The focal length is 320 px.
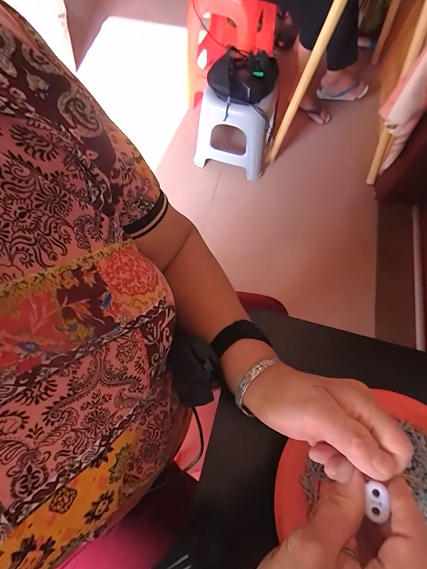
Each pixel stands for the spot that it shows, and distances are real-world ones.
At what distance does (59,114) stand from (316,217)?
152.3cm

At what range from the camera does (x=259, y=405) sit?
0.24 meters

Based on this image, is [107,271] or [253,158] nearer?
[107,271]

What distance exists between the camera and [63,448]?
202mm

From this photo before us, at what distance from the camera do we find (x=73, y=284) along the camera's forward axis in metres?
0.21

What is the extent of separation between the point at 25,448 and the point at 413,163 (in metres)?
1.51

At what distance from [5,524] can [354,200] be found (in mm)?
1597

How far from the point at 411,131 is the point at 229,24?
1.01m

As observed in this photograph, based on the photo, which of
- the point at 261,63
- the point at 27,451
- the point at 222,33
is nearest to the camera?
the point at 27,451

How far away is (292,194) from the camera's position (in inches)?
64.75

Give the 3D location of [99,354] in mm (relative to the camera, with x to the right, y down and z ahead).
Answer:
(-80, 50, 222)

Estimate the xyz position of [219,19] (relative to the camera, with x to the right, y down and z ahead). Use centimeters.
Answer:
(2.9, -126.5, 150.6)

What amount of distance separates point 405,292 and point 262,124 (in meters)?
0.87

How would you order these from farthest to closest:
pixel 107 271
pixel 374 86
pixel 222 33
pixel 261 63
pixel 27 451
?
pixel 374 86 > pixel 222 33 > pixel 261 63 > pixel 107 271 > pixel 27 451

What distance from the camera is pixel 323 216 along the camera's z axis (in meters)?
1.57

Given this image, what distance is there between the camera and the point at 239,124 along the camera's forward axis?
1.21 meters

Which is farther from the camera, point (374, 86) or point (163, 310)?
point (374, 86)

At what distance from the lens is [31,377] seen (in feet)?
0.61

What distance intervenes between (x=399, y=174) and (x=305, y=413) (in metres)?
1.46

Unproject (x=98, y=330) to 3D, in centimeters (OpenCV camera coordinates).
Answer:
(-7.9, 3.2, 21.6)

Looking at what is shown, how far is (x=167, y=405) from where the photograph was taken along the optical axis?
31.9 cm

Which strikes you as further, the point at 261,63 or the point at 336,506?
the point at 261,63

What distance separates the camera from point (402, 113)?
1.08 m
